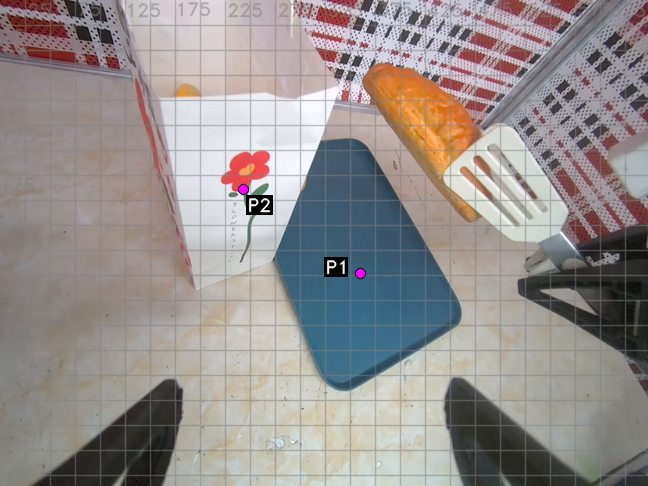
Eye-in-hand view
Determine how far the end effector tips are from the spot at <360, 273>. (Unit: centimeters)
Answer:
34.6 centimeters
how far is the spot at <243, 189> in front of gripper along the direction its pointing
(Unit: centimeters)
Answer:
15.8 centimeters
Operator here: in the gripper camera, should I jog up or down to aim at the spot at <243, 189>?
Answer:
up
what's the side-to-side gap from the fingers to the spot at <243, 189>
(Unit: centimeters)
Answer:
5.5 centimeters to the left
